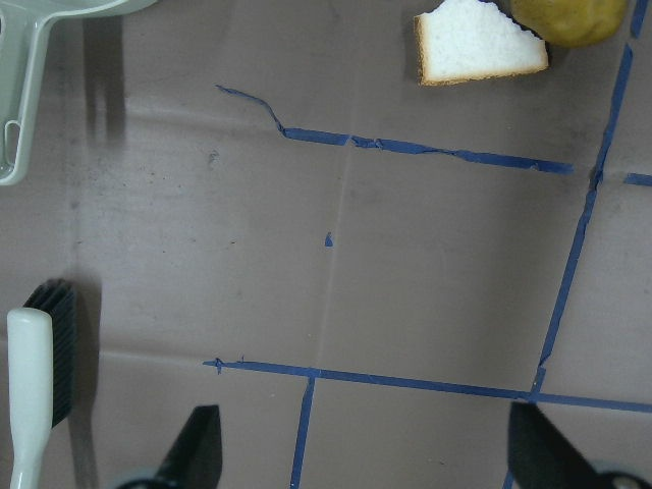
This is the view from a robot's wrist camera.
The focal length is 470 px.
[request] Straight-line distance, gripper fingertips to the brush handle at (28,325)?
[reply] ~37.2 cm
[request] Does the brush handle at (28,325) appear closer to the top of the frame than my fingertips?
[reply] yes
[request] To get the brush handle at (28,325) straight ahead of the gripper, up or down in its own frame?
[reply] down
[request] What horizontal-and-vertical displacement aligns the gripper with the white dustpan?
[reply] 23.8 cm left and 20.3 cm up
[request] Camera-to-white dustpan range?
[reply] ~35.3 cm
